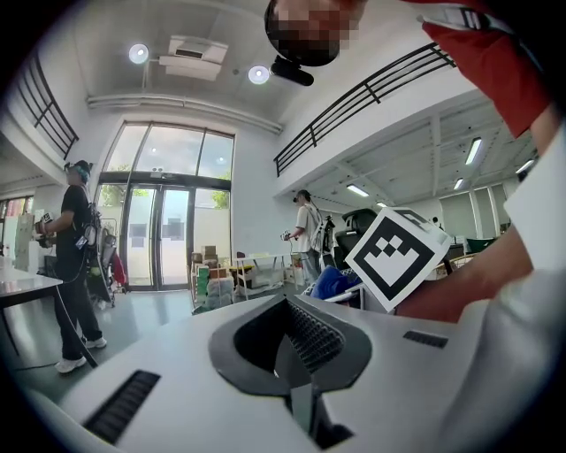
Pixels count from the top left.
Q: Depth-wise, pixel x=286, y=198 or pixel x=208, y=280: which comes first?
A: pixel x=208, y=280
Q: How far is pixel x=208, y=280 to pixel x=230, y=148?
A: 12.4 feet
Q: Is pixel x=195, y=192 in excess of 4 feet from the lens? (yes/no)
A: yes
Q: Would you say pixel x=230, y=148 is behind pixel x=202, y=149, depth-wise, from the camera's view? (yes/no)
A: yes
Q: distance camera pixel x=248, y=220
A: 11.0 feet
Q: Camera-to-pixel x=212, y=169 range?
A: 10.6 feet
Q: Measure pixel x=202, y=149 to pixel x=212, y=169, straight line.
A: 2.4 feet
